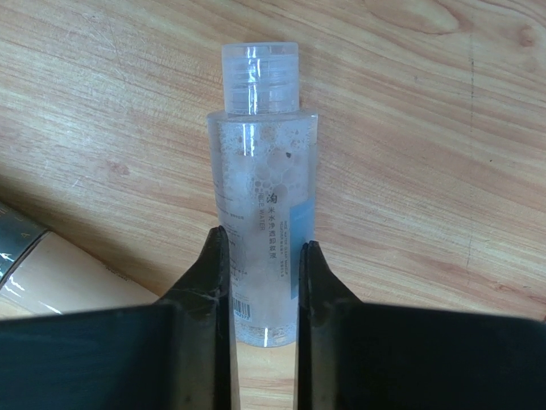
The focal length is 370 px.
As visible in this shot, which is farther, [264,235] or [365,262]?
[365,262]

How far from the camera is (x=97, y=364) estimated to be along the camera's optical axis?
3.2 centimetres

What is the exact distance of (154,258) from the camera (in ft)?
0.574

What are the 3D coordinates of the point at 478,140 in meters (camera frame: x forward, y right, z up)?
(0.168, 0.095, 0.030)

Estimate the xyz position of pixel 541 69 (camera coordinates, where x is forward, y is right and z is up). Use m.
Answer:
(0.159, 0.118, 0.060)

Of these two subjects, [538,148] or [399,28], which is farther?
[538,148]

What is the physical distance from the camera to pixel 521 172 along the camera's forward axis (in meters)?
0.177

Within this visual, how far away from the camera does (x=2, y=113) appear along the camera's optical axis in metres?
0.145

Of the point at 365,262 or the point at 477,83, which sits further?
the point at 365,262

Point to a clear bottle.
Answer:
(260,171)

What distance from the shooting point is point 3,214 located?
14.4 cm

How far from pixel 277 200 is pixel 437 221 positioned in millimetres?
100

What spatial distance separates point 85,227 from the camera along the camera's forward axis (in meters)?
0.166

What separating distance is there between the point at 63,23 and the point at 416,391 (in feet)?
0.531

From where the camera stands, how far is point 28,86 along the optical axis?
0.468 feet

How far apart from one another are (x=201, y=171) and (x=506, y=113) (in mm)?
140

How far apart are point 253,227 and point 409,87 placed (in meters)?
0.093

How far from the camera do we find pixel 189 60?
14.5 centimetres
